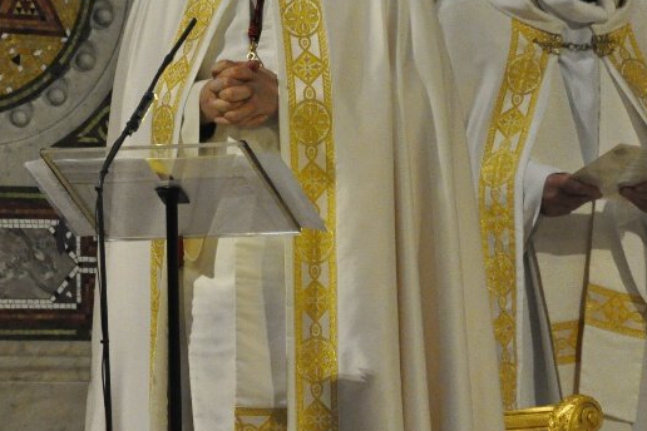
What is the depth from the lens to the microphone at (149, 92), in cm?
1025.8
